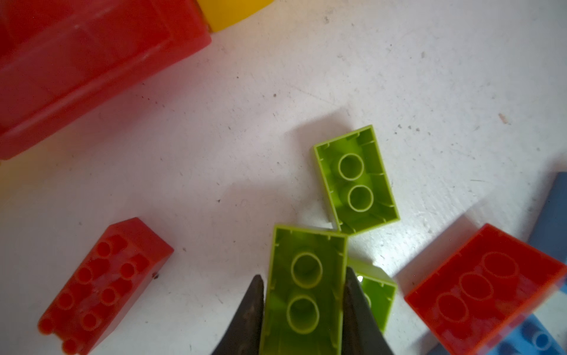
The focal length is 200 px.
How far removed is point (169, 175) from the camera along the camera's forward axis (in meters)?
0.125

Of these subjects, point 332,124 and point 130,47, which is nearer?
point 130,47

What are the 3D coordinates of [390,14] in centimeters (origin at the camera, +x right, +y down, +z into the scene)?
(6.5, -9.2, 12.2)

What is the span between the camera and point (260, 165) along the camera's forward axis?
125 mm

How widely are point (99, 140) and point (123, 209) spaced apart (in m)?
0.043

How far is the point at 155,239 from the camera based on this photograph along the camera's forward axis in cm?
12.1

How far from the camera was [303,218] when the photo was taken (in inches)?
4.92

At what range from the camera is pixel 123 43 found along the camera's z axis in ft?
0.283

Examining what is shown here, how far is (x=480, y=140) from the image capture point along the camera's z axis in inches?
4.83

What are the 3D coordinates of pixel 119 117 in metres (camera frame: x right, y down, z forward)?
(-0.104, -0.034, 0.125)

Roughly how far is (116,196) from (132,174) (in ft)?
0.056

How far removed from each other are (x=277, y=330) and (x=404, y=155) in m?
0.113

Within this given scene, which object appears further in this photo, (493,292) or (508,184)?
(508,184)

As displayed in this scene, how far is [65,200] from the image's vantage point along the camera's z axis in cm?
12.6

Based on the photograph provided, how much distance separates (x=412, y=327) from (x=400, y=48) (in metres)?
0.162

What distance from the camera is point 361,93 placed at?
0.123m
